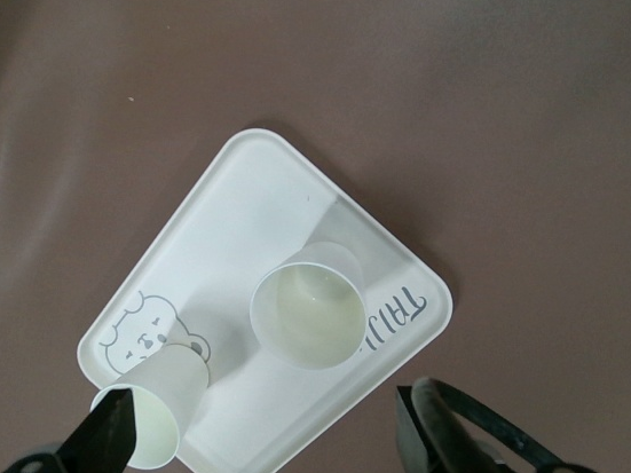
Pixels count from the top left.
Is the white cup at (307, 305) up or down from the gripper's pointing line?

down

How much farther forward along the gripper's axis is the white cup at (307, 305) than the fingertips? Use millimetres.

about 188 mm

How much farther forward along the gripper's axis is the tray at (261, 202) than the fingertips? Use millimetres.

about 200 mm

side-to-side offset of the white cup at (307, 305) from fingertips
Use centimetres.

right: 2.4 cm

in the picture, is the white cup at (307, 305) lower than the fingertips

no

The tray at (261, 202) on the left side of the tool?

yes

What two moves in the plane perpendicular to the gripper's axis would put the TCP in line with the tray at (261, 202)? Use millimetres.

left: 13 mm / up: 61 mm

